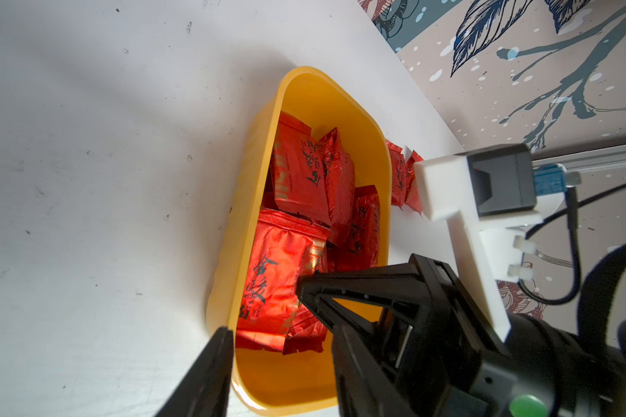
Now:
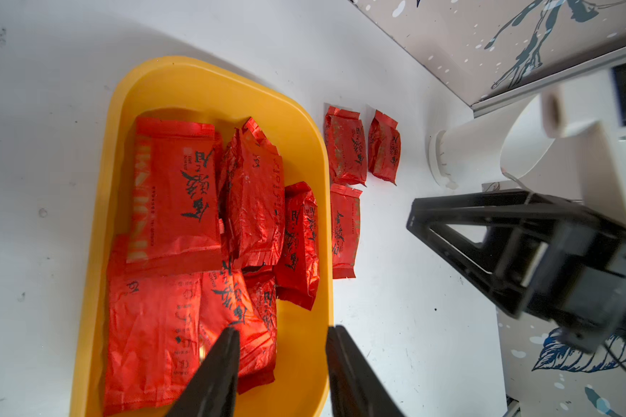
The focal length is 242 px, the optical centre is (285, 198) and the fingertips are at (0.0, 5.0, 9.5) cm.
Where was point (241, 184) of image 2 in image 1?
[336, 172]
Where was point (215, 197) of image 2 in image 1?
[322, 174]
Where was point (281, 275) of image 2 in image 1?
[343, 259]
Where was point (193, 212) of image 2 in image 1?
[312, 178]
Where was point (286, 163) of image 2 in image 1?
[356, 169]
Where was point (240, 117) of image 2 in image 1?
[330, 126]
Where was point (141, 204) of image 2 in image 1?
[281, 161]
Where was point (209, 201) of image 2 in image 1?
[320, 175]
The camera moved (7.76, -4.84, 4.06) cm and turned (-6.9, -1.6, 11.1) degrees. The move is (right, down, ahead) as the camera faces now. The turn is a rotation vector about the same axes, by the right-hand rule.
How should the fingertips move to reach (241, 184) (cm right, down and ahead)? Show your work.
Match in image 1: (336, 172)
Lens distortion: small
Without the rotation = (336, 172) rotated by (6.9, 1.6, -11.1) degrees = (335, 132)
Disparity in x = 335 − 241 = 94 px
Pixels from centre = 335 − 285 = 50 px
Depth = (focal length × move right − pixels from centre × move ahead) ÷ disparity = (242 × 7.76 − 50 × 4.06) ÷ 94 = (1877.92 − 203) ÷ 94 = 1674.92 ÷ 94 = 17.8 cm
Right of the camera = (x − centre x) × depth ÷ focal length = (241 − 285) × 17.8 ÷ 242 = -3.2 cm
Down from the camera = (y − centre y) × depth ÷ focal length = (184 − 198) × 17.8 ÷ 242 = -1.0 cm
Offset = (right, down, depth) − fingertips = (-3.2, -1.0, 17.8) − (0.0, 5.0, 9.5) = (-3.2, -6.0, 8.3) cm
Between the fingers? no
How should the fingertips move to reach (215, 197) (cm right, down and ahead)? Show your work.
Match in image 1: (322, 174)
Lens distortion: small
Without the rotation = (322, 174) rotated by (6.9, 1.6, -11.1) degrees = (321, 136)
Disparity in x = 321 − 215 = 106 px
Pixels from centre = 321 − 285 = 36 px
Depth = (focal length × move right − pixels from centre × move ahead) ÷ disparity = (242 × 7.76 − 36 × 4.06) ÷ 106 = (1877.92 − 146.16) ÷ 106 = 1731.76 ÷ 106 = 16.3 cm
Right of the camera = (x − centre x) × depth ÷ focal length = (215 − 285) × 16.3 ÷ 242 = -4.7 cm
Down from the camera = (y − centre y) × depth ÷ focal length = (197 − 198) × 16.3 ÷ 242 = -0.1 cm
Offset = (right, down, depth) − fingertips = (-4.7, -0.1, 16.3) − (0.0, 5.0, 9.5) = (-4.7, -5.1, 6.8) cm
Between the fingers? no
